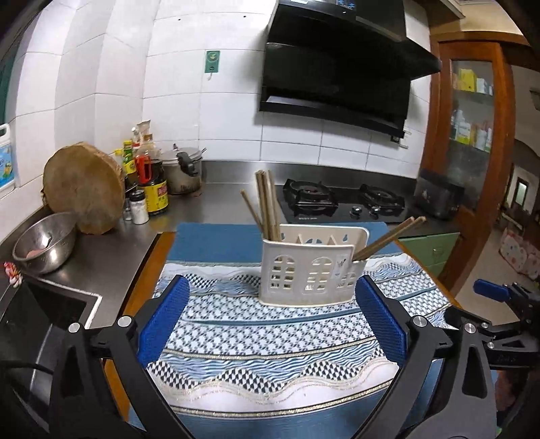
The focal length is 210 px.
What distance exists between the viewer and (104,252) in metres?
0.452

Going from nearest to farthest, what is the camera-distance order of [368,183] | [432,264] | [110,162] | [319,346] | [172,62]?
[319,346] < [110,162] < [172,62] < [432,264] < [368,183]

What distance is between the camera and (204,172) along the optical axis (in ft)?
3.384

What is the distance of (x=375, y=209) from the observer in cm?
84.9

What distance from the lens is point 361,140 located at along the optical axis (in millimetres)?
1104

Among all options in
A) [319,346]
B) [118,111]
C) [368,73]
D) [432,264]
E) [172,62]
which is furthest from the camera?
[432,264]

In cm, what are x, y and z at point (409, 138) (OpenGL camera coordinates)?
(94.9, 55.2, -113.1)

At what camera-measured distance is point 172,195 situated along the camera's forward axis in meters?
0.852

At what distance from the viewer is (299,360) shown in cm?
27.0

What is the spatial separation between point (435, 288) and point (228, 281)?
0.523 meters

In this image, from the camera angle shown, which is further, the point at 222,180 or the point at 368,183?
the point at 368,183

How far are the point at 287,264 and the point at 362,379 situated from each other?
234 millimetres

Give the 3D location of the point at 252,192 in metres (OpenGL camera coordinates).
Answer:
(-0.093, 0.123, -0.977)

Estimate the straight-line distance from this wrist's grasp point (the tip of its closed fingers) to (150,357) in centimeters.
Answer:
8.9

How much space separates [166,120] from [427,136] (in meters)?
1.691

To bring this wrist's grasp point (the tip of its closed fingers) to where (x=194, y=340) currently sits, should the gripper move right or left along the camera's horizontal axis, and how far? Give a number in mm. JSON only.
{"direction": "left", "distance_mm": 126}

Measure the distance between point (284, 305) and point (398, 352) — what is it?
13.08 inches

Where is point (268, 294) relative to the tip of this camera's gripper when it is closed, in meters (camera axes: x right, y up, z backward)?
(-0.007, -0.104, -0.230)

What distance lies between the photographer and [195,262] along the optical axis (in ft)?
1.511

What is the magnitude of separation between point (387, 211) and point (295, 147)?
58.9cm

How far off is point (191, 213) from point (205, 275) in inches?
14.52

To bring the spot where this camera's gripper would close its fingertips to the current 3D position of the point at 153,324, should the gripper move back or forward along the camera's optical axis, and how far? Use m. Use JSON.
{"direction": "back", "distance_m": 0.062}

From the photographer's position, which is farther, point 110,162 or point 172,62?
point 172,62

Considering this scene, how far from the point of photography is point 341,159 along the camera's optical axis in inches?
44.91

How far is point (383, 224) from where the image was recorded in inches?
26.11

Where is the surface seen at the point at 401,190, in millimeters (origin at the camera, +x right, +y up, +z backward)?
(918, 197, -1266)

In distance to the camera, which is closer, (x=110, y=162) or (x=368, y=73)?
(x=110, y=162)
